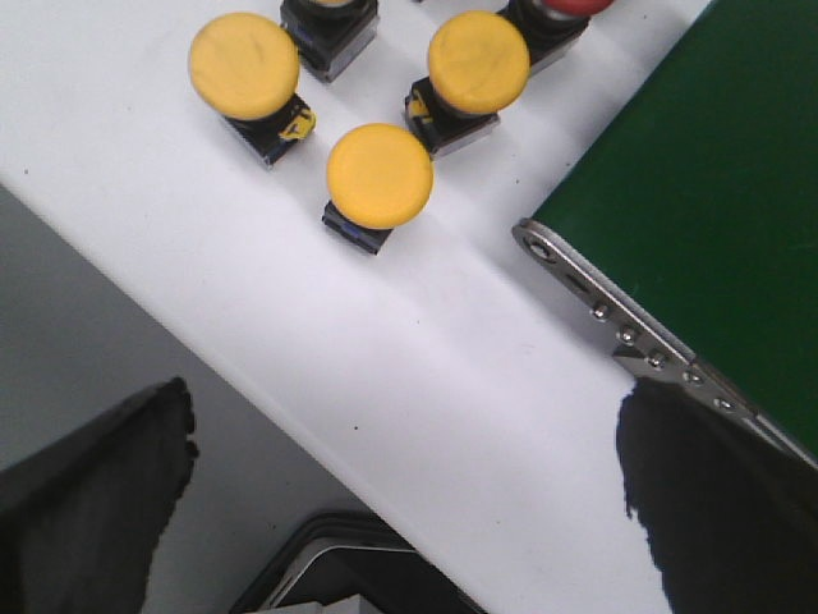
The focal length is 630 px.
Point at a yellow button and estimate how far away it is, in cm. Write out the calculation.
Position in the image: (246, 67)
Opposite edges: (205, 26), (282, 104)
Size in the image = sqrt((282 - 205)^2 + (104 - 26)^2) = 110 px
Real size: about 3.7 cm
Distance from the camera = focal length * real size / size in the image = 630 * 3.7 / 110 = 21.2 cm
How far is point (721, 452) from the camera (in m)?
0.081
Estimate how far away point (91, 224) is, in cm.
27.9
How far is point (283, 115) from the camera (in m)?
0.255
